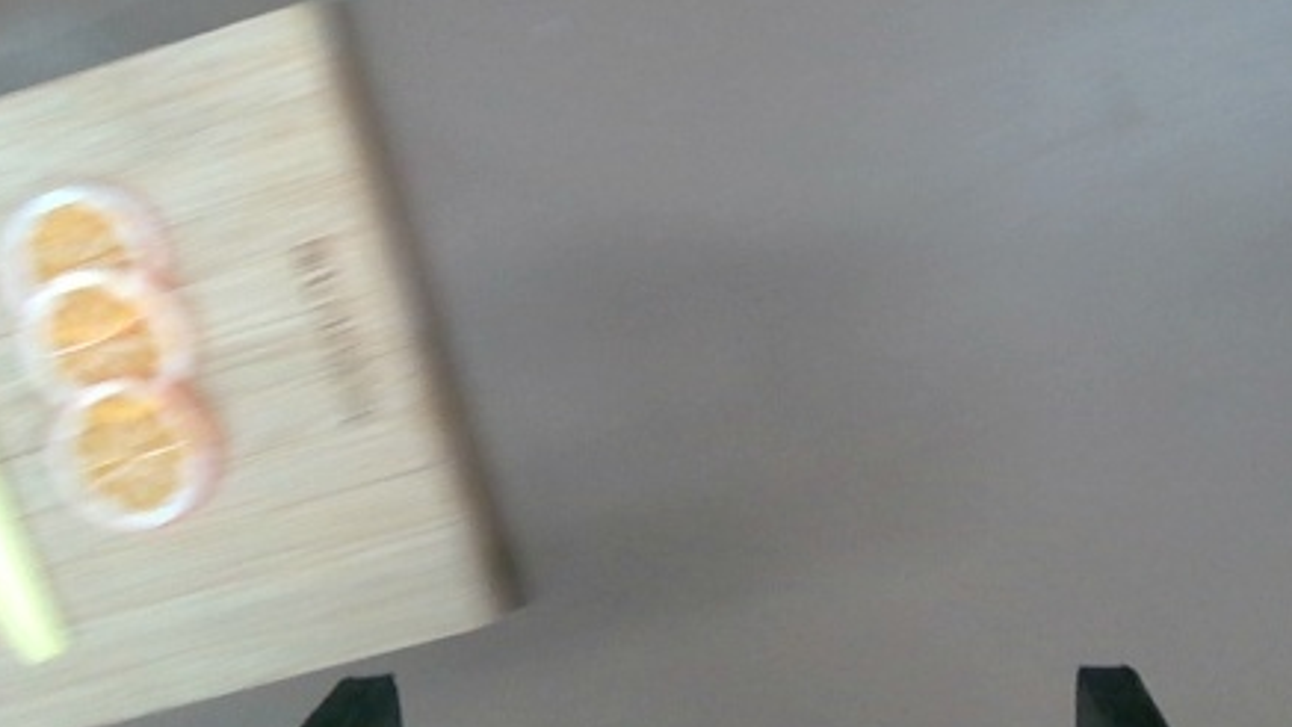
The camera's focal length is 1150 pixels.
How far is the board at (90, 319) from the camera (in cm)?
42.9
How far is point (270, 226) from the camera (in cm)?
41.6
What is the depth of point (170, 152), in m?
0.416
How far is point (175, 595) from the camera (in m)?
0.425
